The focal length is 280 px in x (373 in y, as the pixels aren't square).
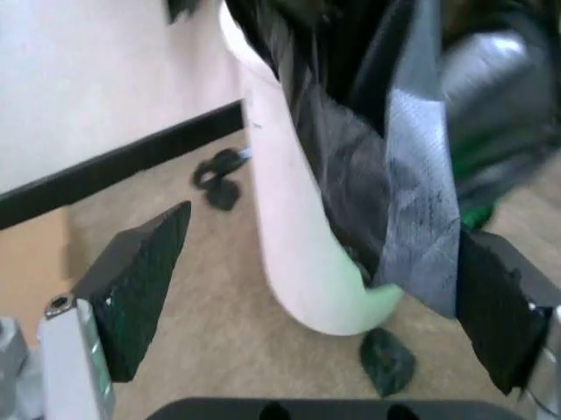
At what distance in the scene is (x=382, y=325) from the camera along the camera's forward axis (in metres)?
0.396

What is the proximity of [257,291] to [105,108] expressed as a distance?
0.345m

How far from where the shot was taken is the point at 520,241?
45.1cm

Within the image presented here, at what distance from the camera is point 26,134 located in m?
0.433

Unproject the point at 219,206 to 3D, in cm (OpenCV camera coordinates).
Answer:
(-11.0, -0.8, 51.4)

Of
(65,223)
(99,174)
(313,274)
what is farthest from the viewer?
(99,174)

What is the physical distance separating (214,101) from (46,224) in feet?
1.060

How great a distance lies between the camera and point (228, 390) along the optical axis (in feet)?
1.118

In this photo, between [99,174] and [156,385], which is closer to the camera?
[156,385]

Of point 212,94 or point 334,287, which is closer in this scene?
point 334,287

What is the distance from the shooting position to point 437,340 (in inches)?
15.07

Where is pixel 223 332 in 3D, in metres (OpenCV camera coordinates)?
(-0.076, 0.122, 0.383)

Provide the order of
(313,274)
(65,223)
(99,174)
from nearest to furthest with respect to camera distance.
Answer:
(313,274), (65,223), (99,174)

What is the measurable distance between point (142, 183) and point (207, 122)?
15.6cm

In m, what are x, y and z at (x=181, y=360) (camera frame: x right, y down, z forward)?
(-0.127, 0.143, 0.360)

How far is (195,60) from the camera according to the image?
52.0 centimetres

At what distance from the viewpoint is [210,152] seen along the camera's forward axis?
0.592 m

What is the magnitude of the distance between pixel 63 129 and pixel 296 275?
420 mm

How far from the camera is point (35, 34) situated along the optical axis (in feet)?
1.276

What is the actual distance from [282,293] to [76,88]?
39.9 centimetres

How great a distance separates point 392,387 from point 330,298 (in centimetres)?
11.4

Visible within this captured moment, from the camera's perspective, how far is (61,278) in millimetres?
358

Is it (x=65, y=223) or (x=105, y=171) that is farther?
(x=105, y=171)
